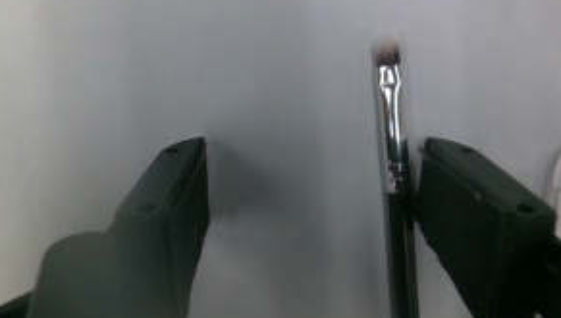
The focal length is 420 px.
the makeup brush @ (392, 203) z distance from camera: 0.11 metres
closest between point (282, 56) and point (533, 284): Point (533, 284)
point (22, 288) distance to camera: 0.11 metres
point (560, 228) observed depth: 0.10 metres
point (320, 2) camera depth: 0.10 metres
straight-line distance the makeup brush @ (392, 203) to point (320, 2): 0.05 metres
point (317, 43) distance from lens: 0.10 metres
